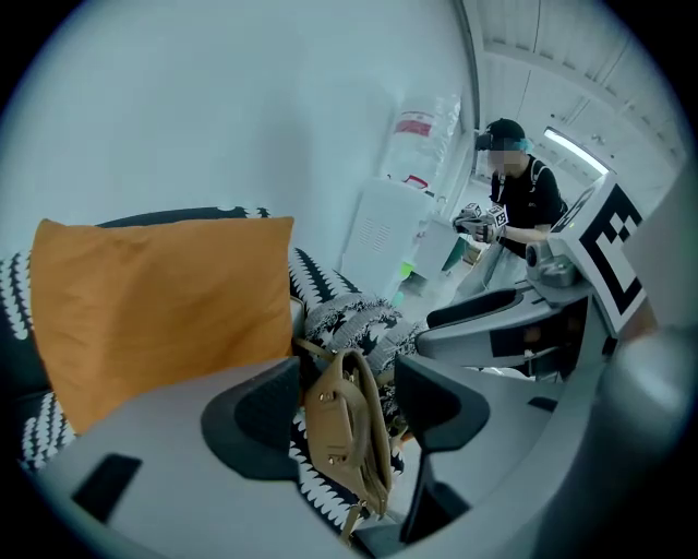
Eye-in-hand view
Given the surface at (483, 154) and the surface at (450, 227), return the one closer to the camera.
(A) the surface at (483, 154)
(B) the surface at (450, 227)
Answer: (B) the surface at (450, 227)
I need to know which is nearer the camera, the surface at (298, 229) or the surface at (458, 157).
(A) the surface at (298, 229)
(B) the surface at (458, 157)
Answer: (A) the surface at (298, 229)
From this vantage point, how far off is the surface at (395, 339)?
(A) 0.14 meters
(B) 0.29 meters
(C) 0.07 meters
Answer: (B) 0.29 meters
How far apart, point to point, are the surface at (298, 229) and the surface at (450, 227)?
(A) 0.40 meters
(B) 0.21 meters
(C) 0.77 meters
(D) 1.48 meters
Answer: (D) 1.48 meters
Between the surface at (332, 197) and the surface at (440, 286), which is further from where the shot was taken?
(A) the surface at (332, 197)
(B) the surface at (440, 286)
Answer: (B) the surface at (440, 286)
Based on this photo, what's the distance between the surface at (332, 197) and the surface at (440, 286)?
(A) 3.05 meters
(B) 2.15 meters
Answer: (B) 2.15 meters
